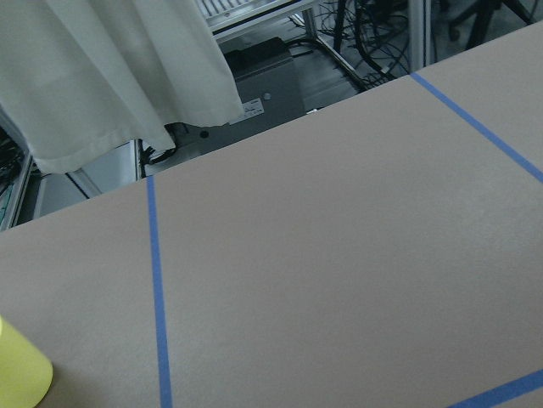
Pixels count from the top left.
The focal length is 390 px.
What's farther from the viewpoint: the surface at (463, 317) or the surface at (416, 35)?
The surface at (416, 35).
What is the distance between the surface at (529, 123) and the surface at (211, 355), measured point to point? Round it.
17 in.
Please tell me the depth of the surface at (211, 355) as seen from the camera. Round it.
14 in.
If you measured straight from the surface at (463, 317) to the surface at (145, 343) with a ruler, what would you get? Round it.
11 in.
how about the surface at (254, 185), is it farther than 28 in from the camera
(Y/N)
N.
